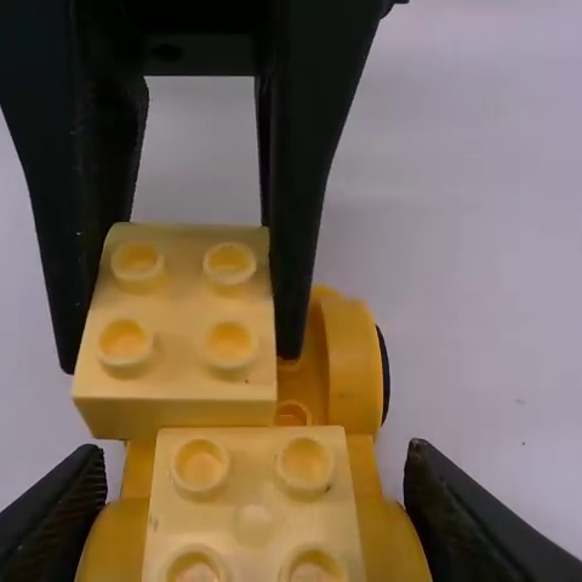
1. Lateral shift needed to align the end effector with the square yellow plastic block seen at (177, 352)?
1.2cm left.
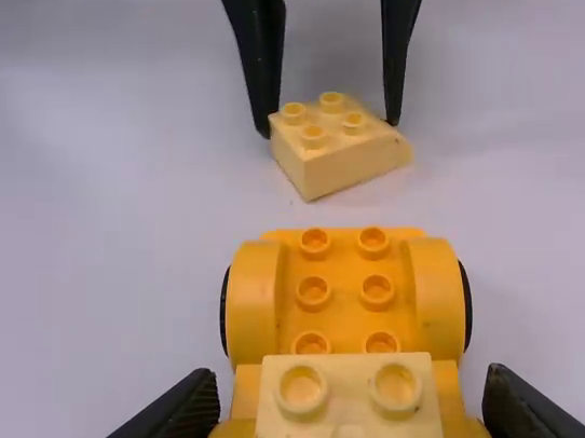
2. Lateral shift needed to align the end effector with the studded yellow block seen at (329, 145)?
0.7cm left.
